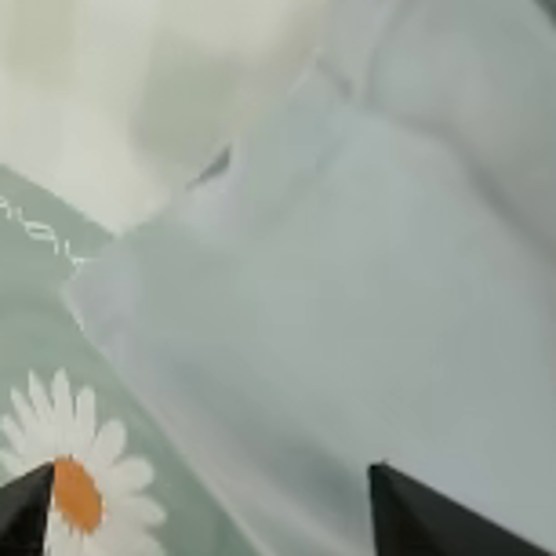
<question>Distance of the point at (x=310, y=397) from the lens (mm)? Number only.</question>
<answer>286</answer>
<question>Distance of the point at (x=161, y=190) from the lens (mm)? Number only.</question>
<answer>308</answer>
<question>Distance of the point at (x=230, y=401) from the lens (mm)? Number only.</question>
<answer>309</answer>
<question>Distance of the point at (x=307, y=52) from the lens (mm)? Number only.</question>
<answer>256</answer>
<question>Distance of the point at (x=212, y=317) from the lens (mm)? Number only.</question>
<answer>307</answer>
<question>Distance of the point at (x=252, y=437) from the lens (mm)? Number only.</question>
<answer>307</answer>
